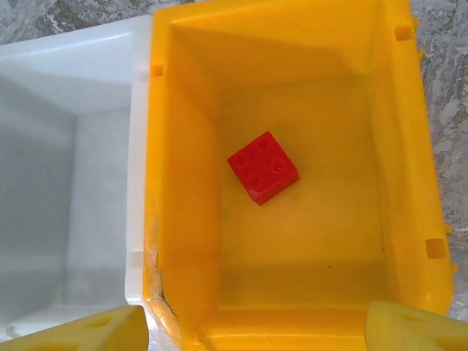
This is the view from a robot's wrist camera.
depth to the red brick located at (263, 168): 7.9 in
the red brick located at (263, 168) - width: 1.3 in
